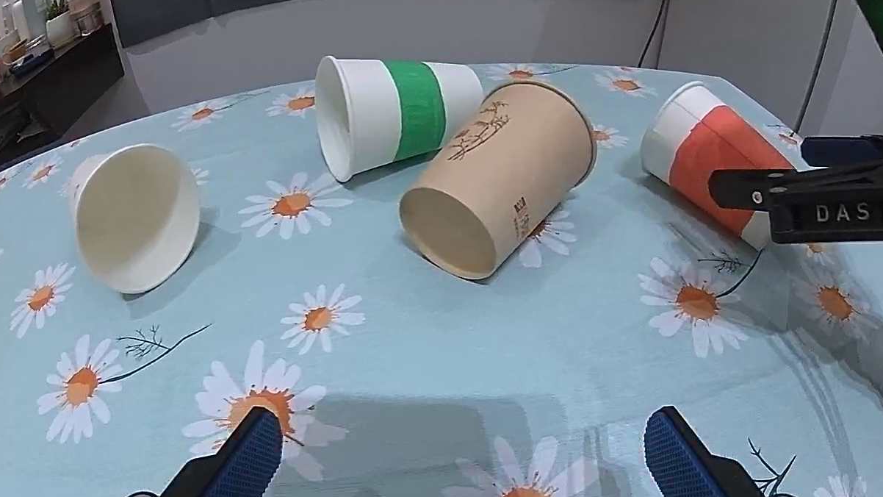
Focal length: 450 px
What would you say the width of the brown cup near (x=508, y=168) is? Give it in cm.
About 5.4 centimeters

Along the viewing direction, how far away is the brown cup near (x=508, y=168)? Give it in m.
About 0.182 meters

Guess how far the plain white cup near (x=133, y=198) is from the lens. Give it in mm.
About 185 millimeters

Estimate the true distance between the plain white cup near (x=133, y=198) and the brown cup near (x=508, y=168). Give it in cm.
About 18.8 centimeters

